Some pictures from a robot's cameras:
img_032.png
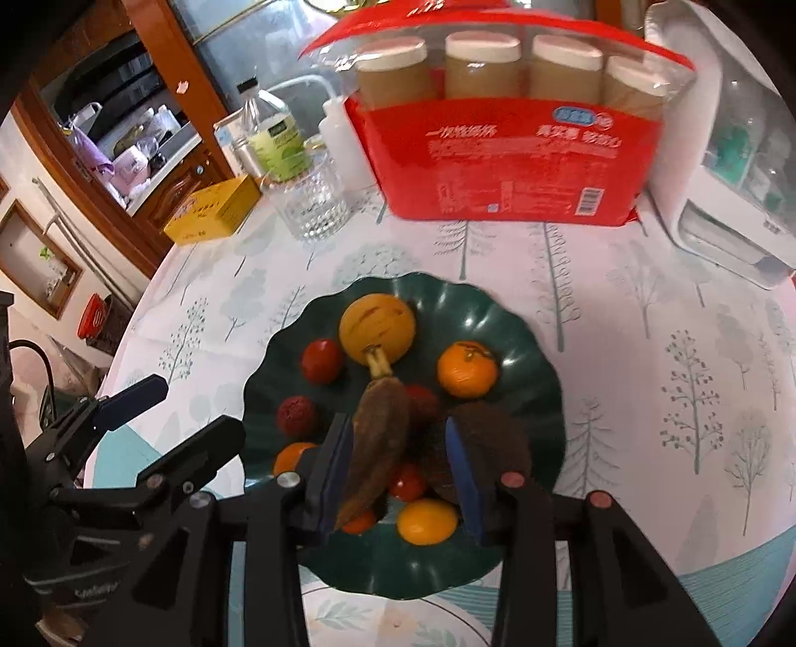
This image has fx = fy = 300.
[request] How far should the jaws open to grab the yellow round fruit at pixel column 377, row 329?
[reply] 54 mm
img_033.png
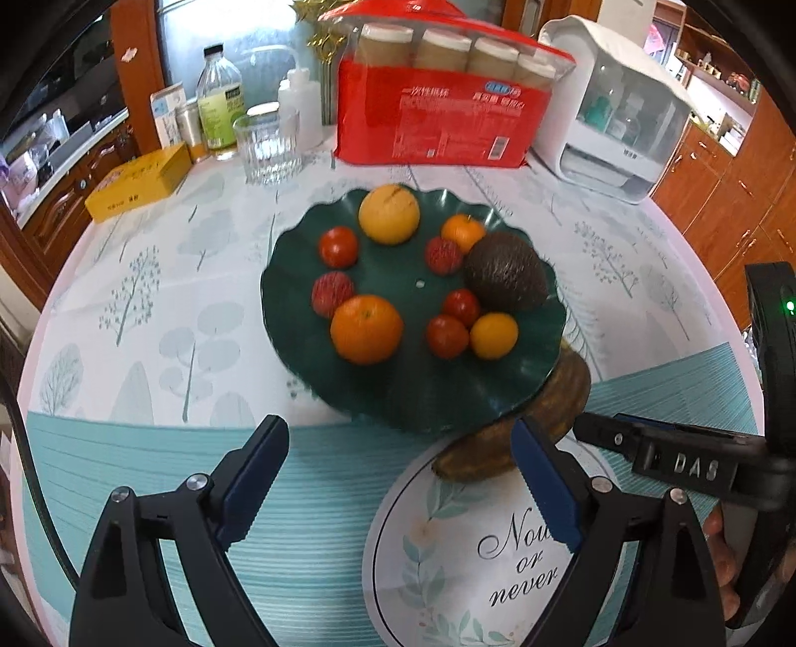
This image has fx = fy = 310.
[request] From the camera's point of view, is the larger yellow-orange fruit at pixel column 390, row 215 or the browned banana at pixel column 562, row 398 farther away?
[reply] the larger yellow-orange fruit
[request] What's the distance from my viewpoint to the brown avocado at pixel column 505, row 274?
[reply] 204 mm
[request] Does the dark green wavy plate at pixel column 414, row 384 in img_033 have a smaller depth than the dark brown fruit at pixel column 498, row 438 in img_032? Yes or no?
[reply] no
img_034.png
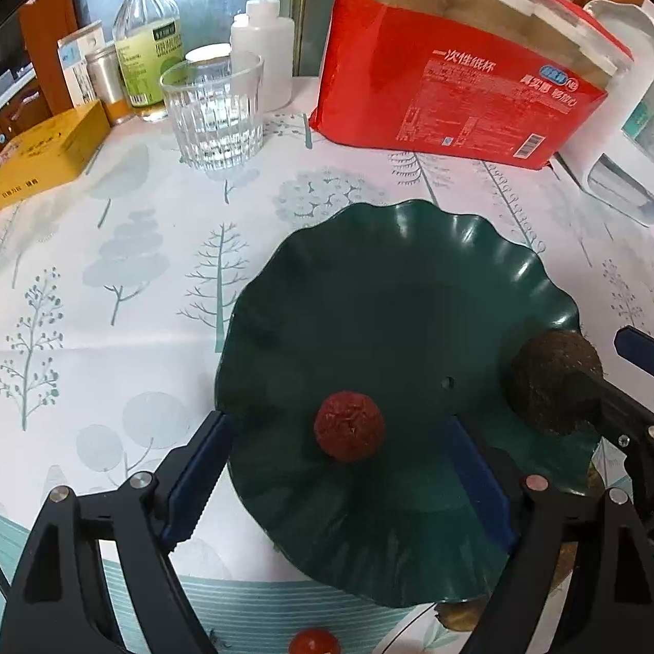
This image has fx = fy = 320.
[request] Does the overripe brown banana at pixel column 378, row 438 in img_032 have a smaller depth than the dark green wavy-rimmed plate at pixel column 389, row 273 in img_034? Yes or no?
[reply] yes
